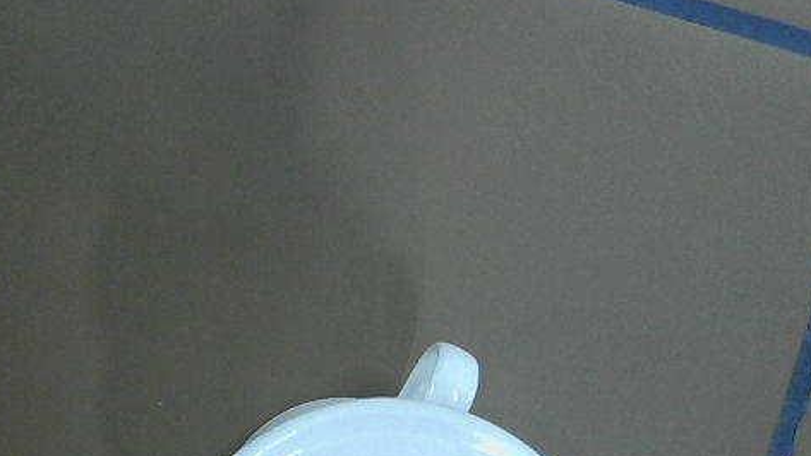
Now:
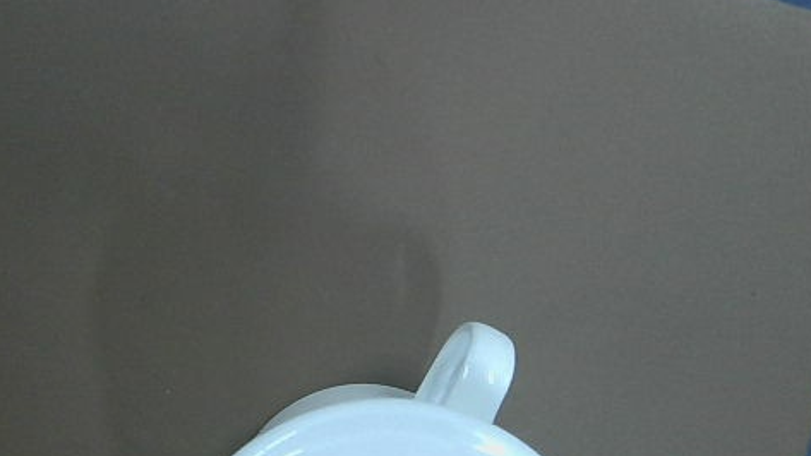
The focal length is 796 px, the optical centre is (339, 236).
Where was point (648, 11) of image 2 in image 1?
[614, 46]
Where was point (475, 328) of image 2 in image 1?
[443, 348]
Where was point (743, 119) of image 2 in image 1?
[704, 148]
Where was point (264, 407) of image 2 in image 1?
[250, 419]
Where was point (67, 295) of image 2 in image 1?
[65, 313]
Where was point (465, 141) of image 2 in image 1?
[440, 168]
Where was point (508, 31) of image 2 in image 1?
[481, 65]
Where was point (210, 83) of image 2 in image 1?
[199, 113]
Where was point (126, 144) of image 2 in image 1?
[120, 171]
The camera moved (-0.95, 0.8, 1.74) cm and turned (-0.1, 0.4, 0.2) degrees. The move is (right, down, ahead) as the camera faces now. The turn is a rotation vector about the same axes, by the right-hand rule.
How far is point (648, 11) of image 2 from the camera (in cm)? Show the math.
In image 1: (614, 46)
Lens distortion: small
With the camera's turn undone = (614, 46) rotated by (0.1, -0.4, -0.2) degrees = (607, 44)
Disparity in x = 607 - 648 = -41 px
Pixels from centre = 607 - 339 = 268 px
Depth = (focal length * move right - pixels from centre * move ahead) / disparity = (796 * (-0.95) - 268 * 1.74) / (-41) = (-756.2 - 466.32) / (-41) = -1222.52 / (-41) = 29.8 cm
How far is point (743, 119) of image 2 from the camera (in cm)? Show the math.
In image 1: (704, 148)
Lens distortion: small
With the camera's turn undone = (704, 148) rotated by (0.1, -0.4, -0.2) degrees = (697, 146)
Disparity in x = 697 - 743 = -46 px
Pixels from centre = 697 - 339 = 358 px
Depth = (focal length * move right - pixels from centre * move ahead) / disparity = (796 * (-0.95) - 358 * 1.74) / (-46) = (-756.2 - 622.92) / (-46) = -1379.12 / (-46) = 30.0 cm
